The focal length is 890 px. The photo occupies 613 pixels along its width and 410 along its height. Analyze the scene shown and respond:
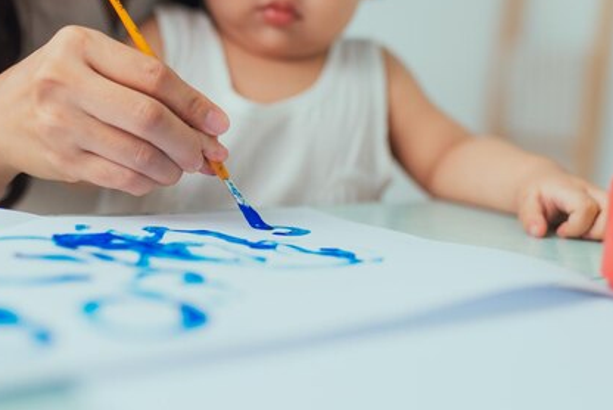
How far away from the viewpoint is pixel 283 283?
44cm

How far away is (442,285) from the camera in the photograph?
0.45 meters

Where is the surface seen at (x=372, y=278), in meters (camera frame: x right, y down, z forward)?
(0.03, 0.04, 0.46)

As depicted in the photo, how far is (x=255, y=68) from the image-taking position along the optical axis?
102 cm

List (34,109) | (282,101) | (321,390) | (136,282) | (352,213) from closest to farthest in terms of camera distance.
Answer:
(321,390) < (136,282) < (34,109) < (352,213) < (282,101)

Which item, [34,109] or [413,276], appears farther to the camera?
[34,109]

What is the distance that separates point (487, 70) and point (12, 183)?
244 centimetres

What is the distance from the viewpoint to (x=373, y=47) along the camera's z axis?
1.11 m

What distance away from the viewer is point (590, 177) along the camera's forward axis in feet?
8.88

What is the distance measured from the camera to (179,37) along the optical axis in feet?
3.30

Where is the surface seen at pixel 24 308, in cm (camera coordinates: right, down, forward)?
(-12, 4, 36)

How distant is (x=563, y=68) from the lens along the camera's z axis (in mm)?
2843

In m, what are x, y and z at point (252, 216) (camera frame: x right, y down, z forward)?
(-0.04, 0.01, 0.64)

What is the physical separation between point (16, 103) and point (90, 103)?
0.24ft

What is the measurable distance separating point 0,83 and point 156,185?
0.14 metres

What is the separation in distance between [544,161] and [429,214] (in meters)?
0.13

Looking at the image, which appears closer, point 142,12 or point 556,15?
point 142,12

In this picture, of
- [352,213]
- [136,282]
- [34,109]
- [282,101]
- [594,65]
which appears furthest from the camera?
[594,65]

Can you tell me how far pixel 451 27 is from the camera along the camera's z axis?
3.10 meters

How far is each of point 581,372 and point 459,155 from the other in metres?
0.64

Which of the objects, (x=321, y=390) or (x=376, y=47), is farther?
(x=376, y=47)

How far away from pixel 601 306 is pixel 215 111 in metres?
0.28

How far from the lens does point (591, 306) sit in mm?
457
